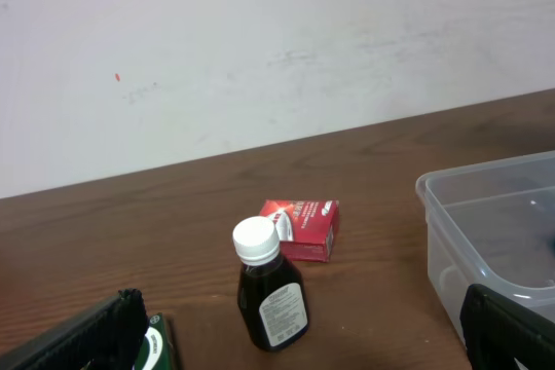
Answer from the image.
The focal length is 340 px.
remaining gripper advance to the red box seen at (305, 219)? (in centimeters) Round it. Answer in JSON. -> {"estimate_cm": 23}
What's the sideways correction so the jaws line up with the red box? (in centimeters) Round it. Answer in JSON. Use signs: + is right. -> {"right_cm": 1}
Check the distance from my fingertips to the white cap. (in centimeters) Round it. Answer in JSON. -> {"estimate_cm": 13}
